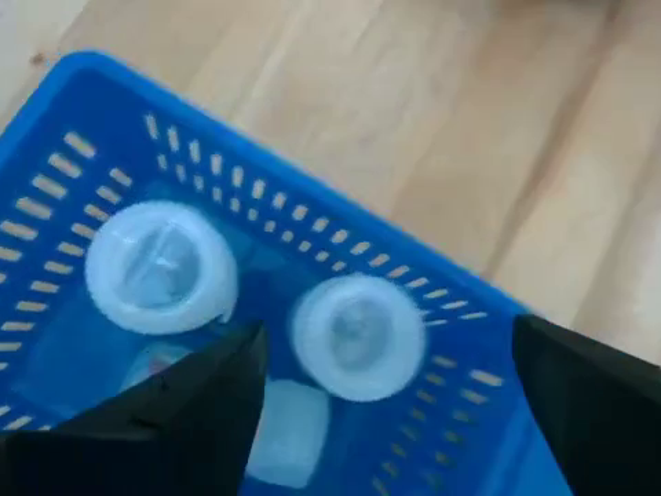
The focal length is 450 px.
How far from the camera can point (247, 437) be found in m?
0.091

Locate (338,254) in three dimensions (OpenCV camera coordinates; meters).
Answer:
(0.003, 0.002, 0.150)

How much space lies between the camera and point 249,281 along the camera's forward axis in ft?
0.556

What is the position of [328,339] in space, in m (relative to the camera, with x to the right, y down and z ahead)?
(0.000, 0.024, 0.119)

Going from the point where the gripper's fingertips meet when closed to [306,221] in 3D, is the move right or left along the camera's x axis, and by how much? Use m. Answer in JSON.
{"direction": "left", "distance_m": 0.022}

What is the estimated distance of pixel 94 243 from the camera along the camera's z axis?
11.2 cm

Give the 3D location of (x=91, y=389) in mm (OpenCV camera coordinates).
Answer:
(-82, 49, 156)

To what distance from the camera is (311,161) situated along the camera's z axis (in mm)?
182

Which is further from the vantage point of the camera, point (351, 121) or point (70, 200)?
point (351, 121)

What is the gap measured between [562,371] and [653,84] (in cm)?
21.2

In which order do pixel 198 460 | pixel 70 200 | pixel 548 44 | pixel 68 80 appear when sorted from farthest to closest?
pixel 548 44 > pixel 70 200 > pixel 68 80 > pixel 198 460

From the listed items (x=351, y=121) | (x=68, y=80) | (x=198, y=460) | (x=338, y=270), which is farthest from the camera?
(x=351, y=121)

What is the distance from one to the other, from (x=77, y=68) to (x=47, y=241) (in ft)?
0.177

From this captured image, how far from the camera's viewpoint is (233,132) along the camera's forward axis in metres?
0.122

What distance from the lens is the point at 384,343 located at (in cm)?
12.4

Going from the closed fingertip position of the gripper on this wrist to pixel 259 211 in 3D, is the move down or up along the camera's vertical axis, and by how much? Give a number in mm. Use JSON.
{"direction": "up", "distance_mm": 32}

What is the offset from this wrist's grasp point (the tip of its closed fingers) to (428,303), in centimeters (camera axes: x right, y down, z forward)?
(1.7, -0.2, 3.5)

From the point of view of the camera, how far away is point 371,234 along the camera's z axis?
0.127 m

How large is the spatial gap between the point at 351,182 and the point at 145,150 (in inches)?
3.08

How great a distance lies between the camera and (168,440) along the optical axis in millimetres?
60

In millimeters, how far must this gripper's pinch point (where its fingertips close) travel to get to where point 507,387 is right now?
44

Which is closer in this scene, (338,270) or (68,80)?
(68,80)

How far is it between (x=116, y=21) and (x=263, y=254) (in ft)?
0.349

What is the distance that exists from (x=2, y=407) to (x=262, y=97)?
142 mm

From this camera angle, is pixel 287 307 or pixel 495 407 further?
pixel 287 307

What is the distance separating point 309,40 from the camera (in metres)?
0.188

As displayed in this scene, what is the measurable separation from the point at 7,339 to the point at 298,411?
0.306 feet
